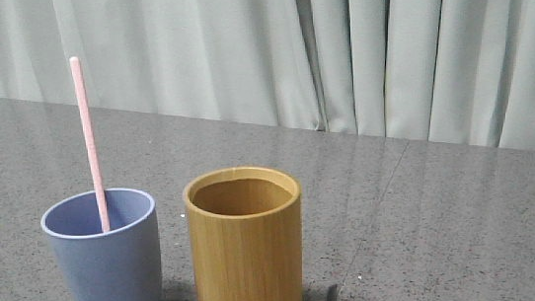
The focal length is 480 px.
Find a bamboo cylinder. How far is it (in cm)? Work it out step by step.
Pixel: (244, 264)
Opposite edges: (194, 268), (301, 266)
Span in pixels = √((301 - 194)² + (268 - 266)²) = 107 px
Physical span ≈ 7.7 cm
Depth = focal length × physical span / span in pixels = 480 × 7.7 / 107 = 34.5 cm
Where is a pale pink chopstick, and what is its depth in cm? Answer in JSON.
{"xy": [90, 146], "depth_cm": 39.3}
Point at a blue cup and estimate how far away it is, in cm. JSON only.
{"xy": [104, 261], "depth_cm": 34.6}
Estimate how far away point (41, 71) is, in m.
0.995
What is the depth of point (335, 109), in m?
0.826
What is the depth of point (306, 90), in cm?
82.1
